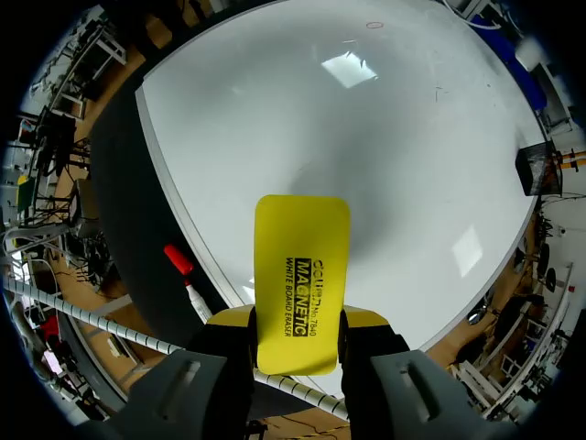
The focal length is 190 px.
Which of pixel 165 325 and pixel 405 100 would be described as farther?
pixel 165 325

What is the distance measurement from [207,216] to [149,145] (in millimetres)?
138

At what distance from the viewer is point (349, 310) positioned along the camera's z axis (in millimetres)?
90

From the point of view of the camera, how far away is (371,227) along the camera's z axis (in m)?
0.171

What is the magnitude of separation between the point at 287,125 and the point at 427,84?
20.2 cm

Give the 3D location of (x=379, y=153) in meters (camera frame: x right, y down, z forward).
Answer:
(0.080, -0.069, 0.168)

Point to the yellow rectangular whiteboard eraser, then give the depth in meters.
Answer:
(301, 276), 0.087 meters

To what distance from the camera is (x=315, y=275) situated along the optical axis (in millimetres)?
88

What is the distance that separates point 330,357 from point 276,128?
19.1 centimetres

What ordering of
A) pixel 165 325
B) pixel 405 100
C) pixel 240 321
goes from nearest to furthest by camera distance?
1. pixel 240 321
2. pixel 405 100
3. pixel 165 325

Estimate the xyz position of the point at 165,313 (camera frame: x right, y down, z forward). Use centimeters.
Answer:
(-17.5, 11.7, 19.0)

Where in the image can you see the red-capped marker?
(184, 268)

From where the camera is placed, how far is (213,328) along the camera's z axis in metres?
0.071

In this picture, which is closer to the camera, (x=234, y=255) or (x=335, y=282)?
(x=335, y=282)

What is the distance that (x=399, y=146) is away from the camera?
0.167m

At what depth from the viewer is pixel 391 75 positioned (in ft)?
0.536

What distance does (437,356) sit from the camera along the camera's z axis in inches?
7.01

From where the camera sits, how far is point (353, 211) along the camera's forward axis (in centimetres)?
17.1

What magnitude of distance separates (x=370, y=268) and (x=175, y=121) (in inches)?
10.87
